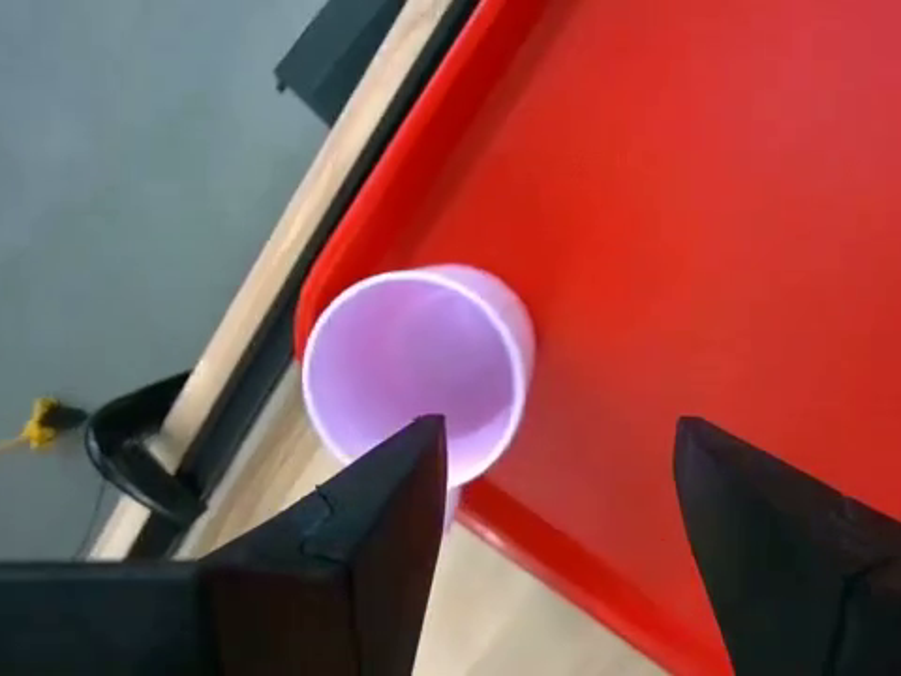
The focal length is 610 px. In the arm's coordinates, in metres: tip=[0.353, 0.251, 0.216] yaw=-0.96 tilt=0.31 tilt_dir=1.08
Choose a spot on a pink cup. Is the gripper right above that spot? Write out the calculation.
Pink cup: at (421, 346)
Spot straight below the gripper: (593, 349)
Offset right in the image ≈ -0.092 m
Offset up in the image ≈ 0.002 m
Image right, in the arm's axes = (cos(yaw), sin(yaw)) = (cos(-0.96), sin(-0.96)) = (0.574, -0.819)
Image up, in the arm's axes = (-sin(yaw), cos(yaw)) = (0.819, 0.574)
Move = offset right × image right + offset up × image up = -0.092 × (0.574, -0.819) + 0.002 × (0.819, 0.574) = (-0.051, 0.076) m
Target = tip + move = (0.353, 0.251) + (-0.051, 0.076) = (0.302, 0.327) m
Distance to move = √((-0.051)² + 0.076²) = 0.092 m
Lined up (within 0.02 m)? 0.092 ≥ 0.02, so no
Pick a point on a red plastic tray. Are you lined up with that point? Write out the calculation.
Red plastic tray: at (776, 190)
Spot straight below the gripper: (593, 349)
Offset right in the image ≈ 0.090 m
Offset up in the image ≈ 0.080 m
Image right, in the arm's axes = (cos(yaw), sin(yaw)) = (cos(-0.96), sin(-0.96)) = (0.574, -0.819)
Image up, in the arm's axes = (-sin(yaw), cos(yaw)) = (0.819, 0.574)
Move = offset right × image right + offset up × image up = 0.090 × (0.574, -0.819) + 0.080 × (0.819, 0.574) = (0.117, -0.028) m
Target = tip + move = (0.353, 0.251) + (0.117, -0.028) = (0.470, 0.223) m
Distance to move = √(0.117² + (-0.028)²) = 0.120 m
Lined up (within 0.02 m)? 0.120 ≥ 0.02, so no
